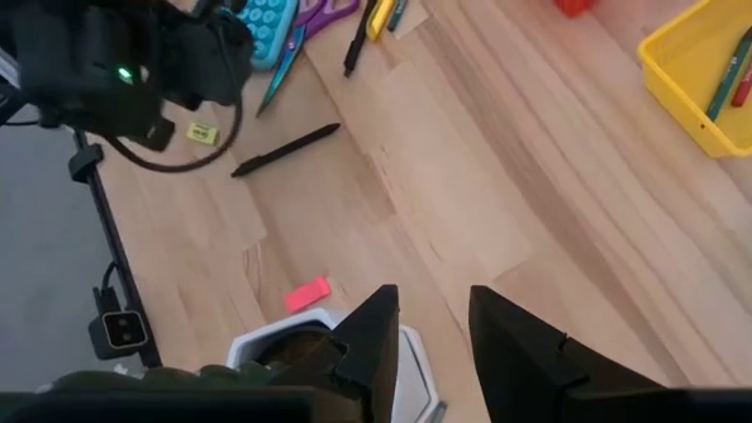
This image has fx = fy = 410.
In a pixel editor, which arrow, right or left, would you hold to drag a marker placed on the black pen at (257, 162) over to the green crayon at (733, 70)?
right

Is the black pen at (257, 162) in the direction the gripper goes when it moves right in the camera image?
no

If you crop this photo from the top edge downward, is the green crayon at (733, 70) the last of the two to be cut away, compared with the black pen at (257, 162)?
no

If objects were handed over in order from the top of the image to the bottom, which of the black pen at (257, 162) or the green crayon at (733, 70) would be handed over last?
the black pen

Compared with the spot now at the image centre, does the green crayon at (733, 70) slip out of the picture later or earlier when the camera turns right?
later

